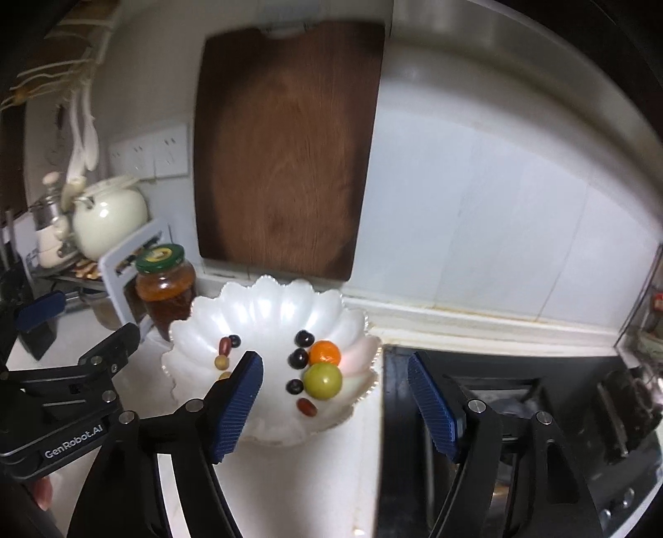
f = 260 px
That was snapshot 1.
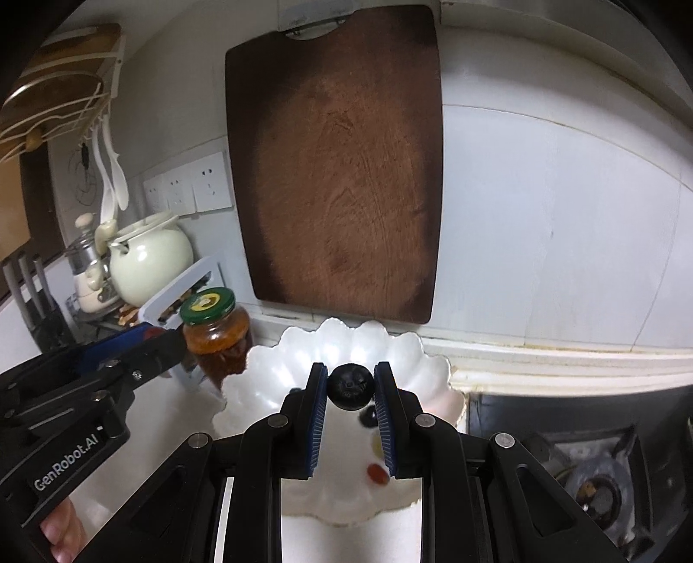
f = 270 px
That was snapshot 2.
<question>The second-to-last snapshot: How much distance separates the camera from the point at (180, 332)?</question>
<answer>11.9 in</answer>
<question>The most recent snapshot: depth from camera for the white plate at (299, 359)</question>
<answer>14.6 in</answer>
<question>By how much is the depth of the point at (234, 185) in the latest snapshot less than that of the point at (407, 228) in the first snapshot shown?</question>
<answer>1.9 in</answer>
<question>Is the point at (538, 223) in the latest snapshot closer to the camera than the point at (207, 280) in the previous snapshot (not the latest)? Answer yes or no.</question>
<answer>yes</answer>
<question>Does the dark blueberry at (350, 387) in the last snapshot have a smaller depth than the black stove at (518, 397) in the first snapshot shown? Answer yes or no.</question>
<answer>yes</answer>
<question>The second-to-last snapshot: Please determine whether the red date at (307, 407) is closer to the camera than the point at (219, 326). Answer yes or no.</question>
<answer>yes</answer>
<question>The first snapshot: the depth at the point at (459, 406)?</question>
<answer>2.8 in</answer>
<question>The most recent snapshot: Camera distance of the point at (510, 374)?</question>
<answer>13.8 in</answer>
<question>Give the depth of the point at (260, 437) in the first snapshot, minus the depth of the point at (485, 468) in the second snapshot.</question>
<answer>5.6 in</answer>
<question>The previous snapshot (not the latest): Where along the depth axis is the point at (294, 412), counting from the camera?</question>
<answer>11.2 in</answer>
